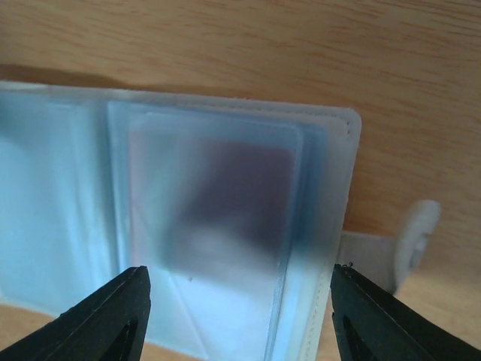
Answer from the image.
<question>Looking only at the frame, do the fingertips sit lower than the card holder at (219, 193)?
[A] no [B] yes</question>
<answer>[B] yes</answer>
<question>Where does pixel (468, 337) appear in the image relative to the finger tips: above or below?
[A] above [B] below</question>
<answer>[B] below</answer>
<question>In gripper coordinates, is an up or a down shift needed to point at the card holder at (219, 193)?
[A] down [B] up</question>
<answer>[B] up</answer>
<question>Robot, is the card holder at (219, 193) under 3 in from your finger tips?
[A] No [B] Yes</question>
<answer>[B] Yes</answer>
